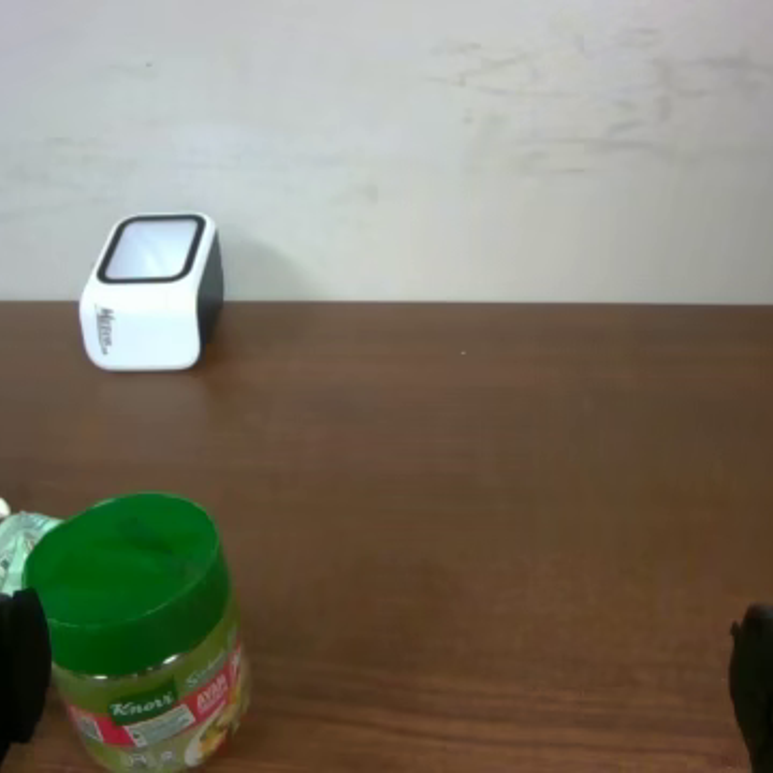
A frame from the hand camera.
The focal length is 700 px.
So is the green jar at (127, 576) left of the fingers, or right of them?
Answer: Left
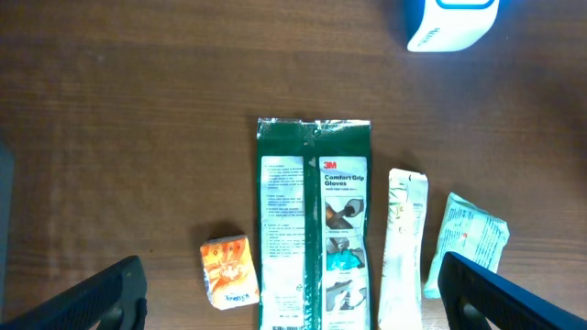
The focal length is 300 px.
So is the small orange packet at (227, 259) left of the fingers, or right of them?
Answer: Left
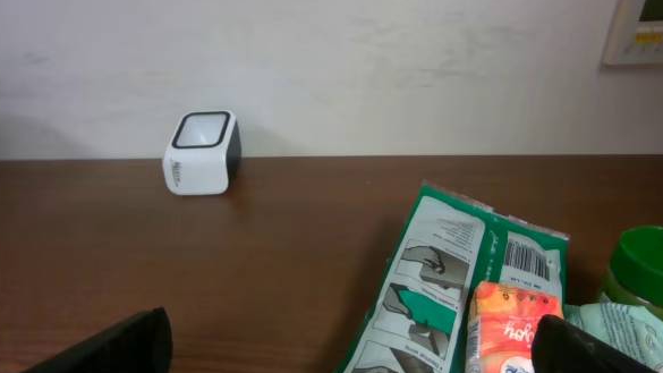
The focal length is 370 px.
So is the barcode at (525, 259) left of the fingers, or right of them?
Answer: Right
